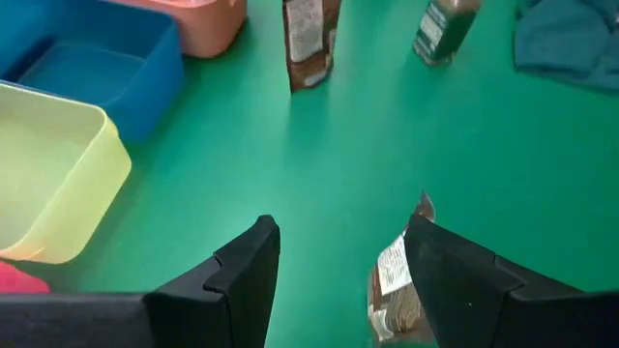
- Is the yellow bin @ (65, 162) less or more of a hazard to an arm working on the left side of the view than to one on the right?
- More
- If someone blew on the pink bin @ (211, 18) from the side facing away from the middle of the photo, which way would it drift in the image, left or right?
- Right
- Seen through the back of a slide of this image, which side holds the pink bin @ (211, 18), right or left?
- Right
